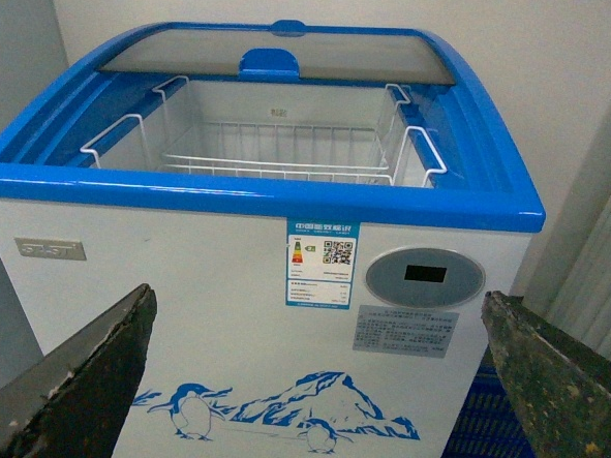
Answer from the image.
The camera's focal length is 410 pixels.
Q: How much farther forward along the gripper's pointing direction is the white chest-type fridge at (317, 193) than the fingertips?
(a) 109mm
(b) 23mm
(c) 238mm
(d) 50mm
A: c
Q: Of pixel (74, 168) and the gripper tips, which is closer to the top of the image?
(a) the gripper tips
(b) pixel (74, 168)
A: b
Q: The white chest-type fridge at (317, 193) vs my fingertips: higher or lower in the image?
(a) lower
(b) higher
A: b
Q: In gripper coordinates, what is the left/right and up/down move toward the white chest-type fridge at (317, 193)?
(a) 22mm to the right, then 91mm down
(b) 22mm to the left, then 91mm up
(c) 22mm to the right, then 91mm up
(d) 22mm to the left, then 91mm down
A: a
